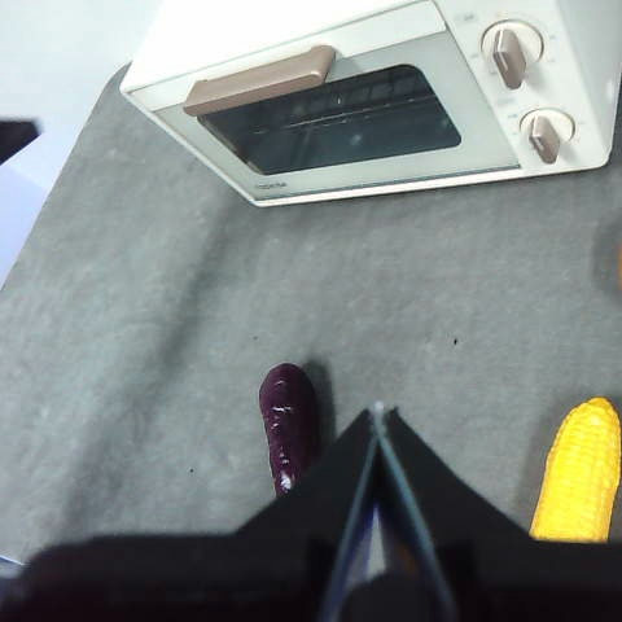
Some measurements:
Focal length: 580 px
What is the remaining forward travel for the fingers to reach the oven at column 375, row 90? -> 34.1 cm
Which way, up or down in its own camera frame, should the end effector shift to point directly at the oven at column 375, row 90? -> up
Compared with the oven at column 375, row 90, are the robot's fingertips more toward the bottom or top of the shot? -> bottom
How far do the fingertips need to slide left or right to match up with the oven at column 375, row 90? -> 0.5 cm left
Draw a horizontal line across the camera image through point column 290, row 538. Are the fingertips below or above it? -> above
